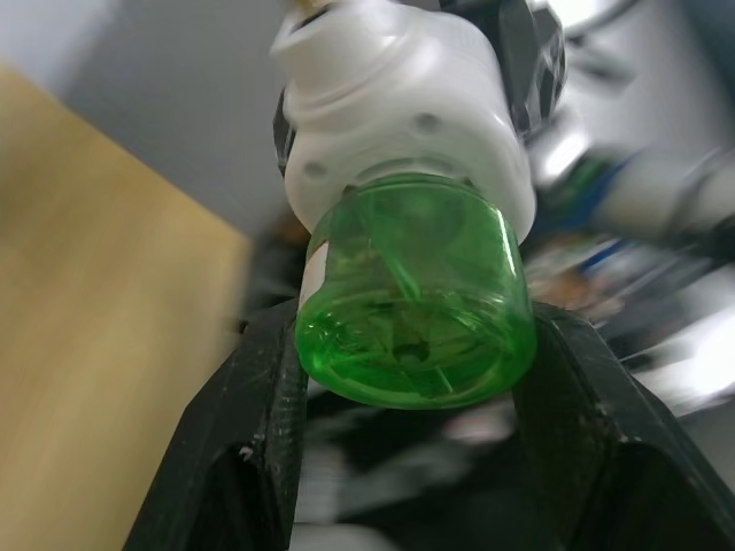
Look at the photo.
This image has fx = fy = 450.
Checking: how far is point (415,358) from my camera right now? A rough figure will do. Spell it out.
three inches
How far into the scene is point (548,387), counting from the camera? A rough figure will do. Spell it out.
three inches
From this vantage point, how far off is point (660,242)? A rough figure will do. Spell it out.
ten inches
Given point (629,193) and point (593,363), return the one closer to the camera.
point (593,363)
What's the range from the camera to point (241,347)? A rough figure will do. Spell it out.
three inches
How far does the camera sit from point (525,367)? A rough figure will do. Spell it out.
three inches
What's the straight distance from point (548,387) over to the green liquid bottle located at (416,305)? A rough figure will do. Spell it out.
one inch
